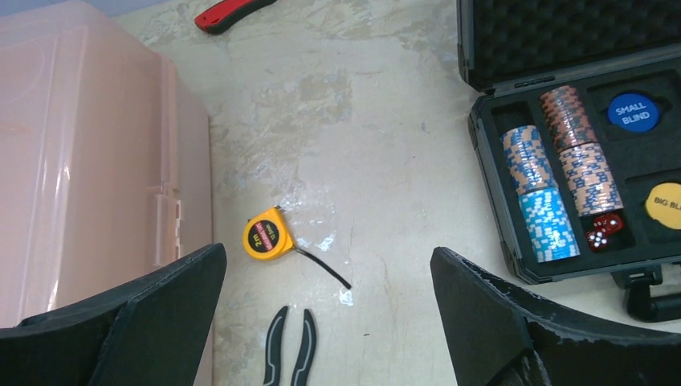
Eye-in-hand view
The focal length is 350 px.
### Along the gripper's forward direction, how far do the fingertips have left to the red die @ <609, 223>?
12.5 cm along the approach axis.

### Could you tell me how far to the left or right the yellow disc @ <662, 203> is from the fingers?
Roughly 33.1 cm right.

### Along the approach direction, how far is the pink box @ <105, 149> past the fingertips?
14.4 cm or so.

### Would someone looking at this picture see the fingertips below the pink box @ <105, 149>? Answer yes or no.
Yes.

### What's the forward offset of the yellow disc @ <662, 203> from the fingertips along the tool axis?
I'd say 14.6 cm.

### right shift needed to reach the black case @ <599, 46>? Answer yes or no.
yes

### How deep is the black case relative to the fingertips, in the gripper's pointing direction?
Approximately 29.4 cm.

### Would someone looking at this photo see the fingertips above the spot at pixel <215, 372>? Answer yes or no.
Yes.

